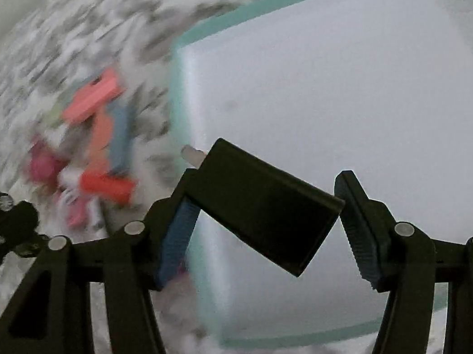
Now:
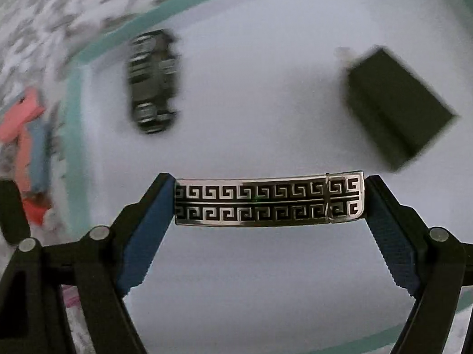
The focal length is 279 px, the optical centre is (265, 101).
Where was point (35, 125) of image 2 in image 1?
[114, 106]
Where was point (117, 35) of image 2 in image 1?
[222, 21]
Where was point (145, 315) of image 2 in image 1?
[246, 295]
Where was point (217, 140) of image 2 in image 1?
[336, 119]
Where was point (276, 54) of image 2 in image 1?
[382, 47]
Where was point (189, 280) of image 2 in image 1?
hidden
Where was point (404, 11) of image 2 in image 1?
out of view
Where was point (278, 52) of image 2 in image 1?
[384, 46]
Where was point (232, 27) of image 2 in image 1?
[340, 22]
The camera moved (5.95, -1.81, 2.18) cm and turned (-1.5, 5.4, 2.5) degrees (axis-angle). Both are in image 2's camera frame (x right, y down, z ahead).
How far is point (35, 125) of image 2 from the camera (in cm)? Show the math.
Match in image 1: (114, 106)
Lens distortion: too large to triangulate
Estimated depth ~ 19.4 cm
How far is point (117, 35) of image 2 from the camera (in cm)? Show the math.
Match in image 1: (222, 21)
Lens distortion: too large to triangulate
Estimated depth ~ 18.5 cm
